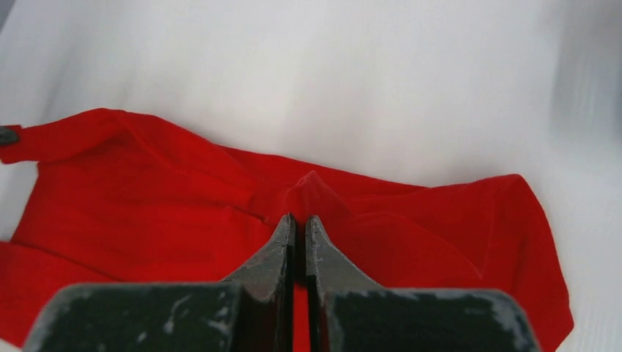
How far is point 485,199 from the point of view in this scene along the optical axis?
27.6 cm

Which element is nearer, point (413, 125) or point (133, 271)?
point (413, 125)

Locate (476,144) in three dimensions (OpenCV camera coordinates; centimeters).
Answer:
(15.8, -3.3, 30.2)

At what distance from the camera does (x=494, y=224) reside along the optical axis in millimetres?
273

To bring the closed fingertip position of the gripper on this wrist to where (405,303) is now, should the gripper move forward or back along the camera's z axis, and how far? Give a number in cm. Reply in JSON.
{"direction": "back", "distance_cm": 11.6}

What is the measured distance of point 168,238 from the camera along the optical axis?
1.170 feet

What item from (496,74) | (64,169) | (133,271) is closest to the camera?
(496,74)

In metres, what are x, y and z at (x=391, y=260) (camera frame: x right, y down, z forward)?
(0.066, 0.068, 0.262)

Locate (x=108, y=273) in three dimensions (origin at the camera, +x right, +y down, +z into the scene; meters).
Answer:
(-0.237, 0.112, 0.367)

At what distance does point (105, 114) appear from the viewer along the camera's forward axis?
0.372 m

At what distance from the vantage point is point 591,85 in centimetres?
28.9

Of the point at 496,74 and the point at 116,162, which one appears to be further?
the point at 116,162

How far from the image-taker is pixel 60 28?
0.498 meters

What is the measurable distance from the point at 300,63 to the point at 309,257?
31.7 cm

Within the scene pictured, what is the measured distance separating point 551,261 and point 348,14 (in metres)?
0.325

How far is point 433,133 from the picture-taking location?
0.315 m

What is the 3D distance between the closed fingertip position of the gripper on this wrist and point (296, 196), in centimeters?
1.2

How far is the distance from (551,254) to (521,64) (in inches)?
7.17

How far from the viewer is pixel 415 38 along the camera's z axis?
344 millimetres

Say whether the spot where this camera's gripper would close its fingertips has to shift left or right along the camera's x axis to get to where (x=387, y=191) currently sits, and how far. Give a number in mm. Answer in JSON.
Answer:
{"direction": "right", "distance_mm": 78}

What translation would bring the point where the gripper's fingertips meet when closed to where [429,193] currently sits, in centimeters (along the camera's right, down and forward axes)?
(11.3, -0.6, 14.2)

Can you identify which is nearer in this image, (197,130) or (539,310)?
(539,310)

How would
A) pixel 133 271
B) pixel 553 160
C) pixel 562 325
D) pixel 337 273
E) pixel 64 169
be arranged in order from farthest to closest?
pixel 64 169 → pixel 133 271 → pixel 553 160 → pixel 562 325 → pixel 337 273

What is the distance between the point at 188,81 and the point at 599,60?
442 mm

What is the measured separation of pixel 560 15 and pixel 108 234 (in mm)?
547

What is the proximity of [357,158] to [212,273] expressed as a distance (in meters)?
0.195

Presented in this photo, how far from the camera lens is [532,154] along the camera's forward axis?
0.944 feet
